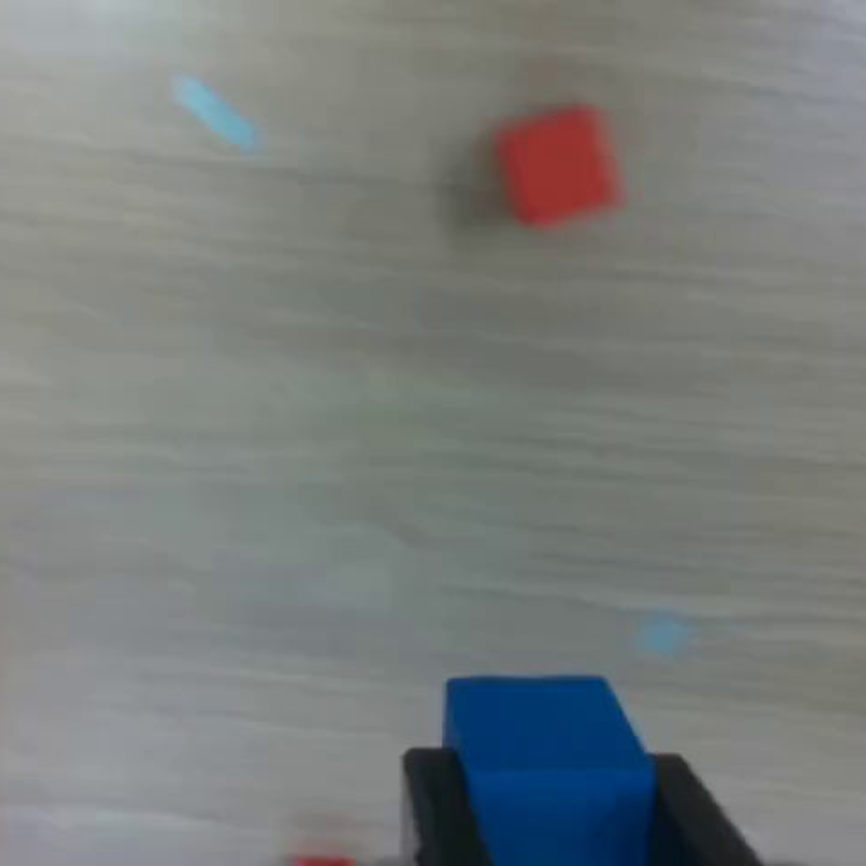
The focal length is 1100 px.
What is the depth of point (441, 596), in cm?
36.1
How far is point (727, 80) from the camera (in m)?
0.31
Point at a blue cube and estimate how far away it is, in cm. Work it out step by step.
Location: (556, 765)
Edges: (464, 771), (652, 771)
Apparent size = 652 - 464 = 188 px
Real size ≈ 2.4 cm
Distance = focal length · real size / apparent size = 1100 · 2.4 / 188 = 14.0 cm
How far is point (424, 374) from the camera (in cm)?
33.6
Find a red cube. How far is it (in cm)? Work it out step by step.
Location: (556, 163)
Edges: (543, 116), (571, 217)
Apparent size = √((571 - 543)² + (217 - 116)²) = 105 px
Real size ≈ 2.7 cm
Distance = focal length · real size / apparent size = 1100 · 2.7 / 105 = 28.3 cm
